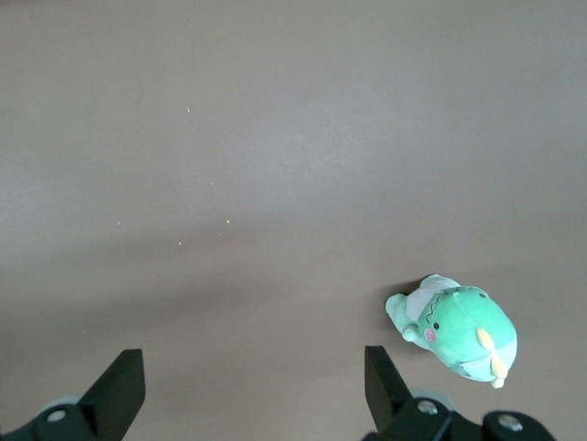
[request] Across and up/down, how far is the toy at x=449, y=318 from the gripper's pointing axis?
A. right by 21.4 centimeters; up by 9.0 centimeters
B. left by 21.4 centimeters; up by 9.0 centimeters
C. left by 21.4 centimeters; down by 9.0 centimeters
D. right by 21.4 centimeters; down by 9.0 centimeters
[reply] D
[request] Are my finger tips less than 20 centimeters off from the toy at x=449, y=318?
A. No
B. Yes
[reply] A
